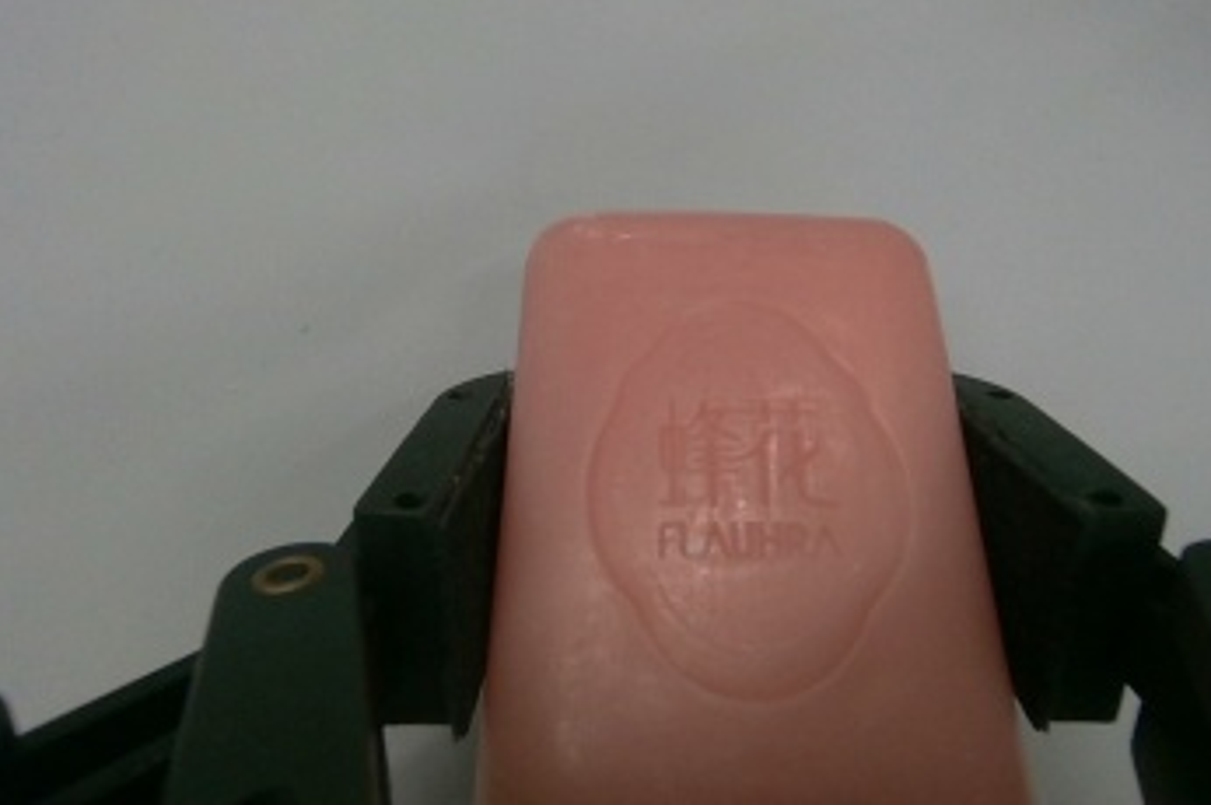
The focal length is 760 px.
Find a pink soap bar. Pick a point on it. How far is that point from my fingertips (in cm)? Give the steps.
Where the fingertips would meet: pixel (713, 428), depth ~ 11.2 cm
Pink soap bar: pixel (743, 642), depth ~ 6.5 cm
Forward = object depth - fingertip depth = 6.5 - 11.2 = -4.7 cm
Right of the fingertips ~ -0.2 cm
Down from the fingertips ~ 1.5 cm
Straight-line distance = sqrt(forward**2 + right**2 + down**2) = sqrt((-4.7)**2 + (-0.2)**2 + 1.5**2) = 4.9 cm
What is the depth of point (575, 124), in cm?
13.8
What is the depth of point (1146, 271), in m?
0.124
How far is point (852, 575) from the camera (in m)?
0.067
